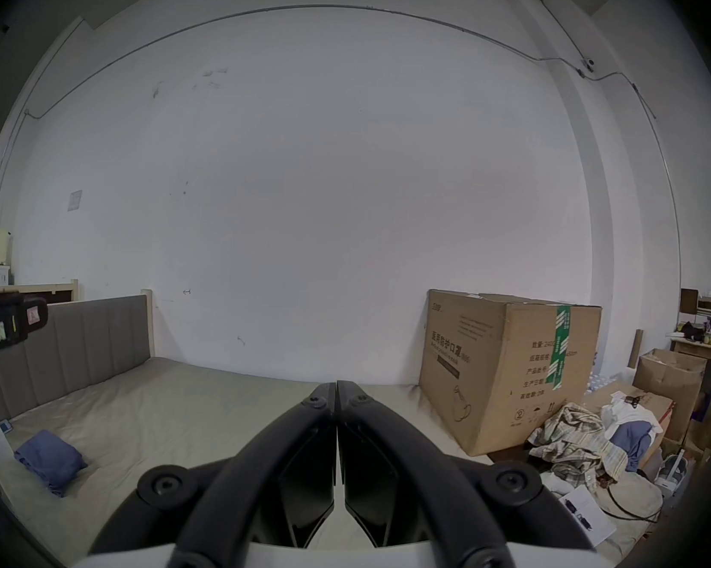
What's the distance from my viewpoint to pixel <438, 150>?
45.9 inches.
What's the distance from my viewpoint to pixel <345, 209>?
45.0 inches.
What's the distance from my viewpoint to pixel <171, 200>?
41.6 inches.
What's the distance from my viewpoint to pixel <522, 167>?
47.6 inches.
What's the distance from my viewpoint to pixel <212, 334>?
43.6 inches.
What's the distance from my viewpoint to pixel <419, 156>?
45.7 inches.
